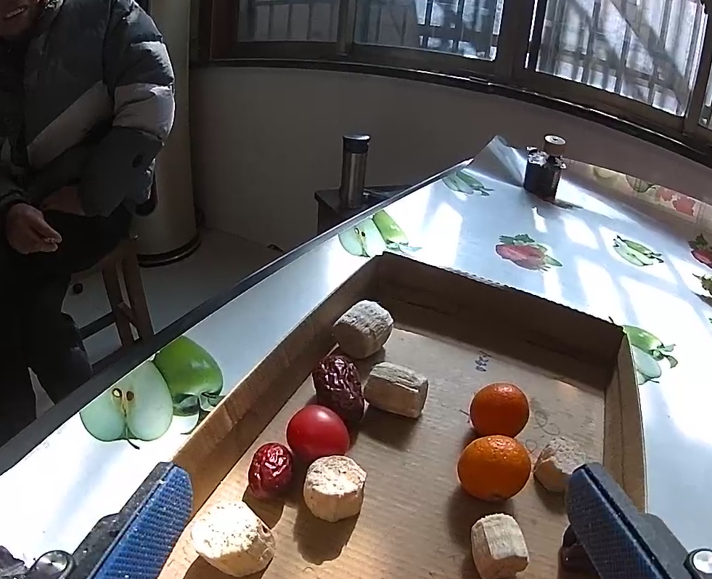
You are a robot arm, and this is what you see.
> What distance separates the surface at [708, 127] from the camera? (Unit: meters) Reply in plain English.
From the lens, the surface at [708, 127] is about 1.006 m away.
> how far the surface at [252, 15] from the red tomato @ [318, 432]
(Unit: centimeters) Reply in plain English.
Taking depth into account, the surface at [252, 15] and the red tomato @ [318, 432] are 209.1 cm apart.
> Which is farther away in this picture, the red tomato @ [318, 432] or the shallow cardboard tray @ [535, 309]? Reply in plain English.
Ranking the red tomato @ [318, 432] and the shallow cardboard tray @ [535, 309] by depth, the farther comes out as the shallow cardboard tray.
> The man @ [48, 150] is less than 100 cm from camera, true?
Yes.
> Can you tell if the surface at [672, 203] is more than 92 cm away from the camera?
No.
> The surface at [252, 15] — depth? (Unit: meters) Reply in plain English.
The surface at [252, 15] sits 1.744 m from the camera.
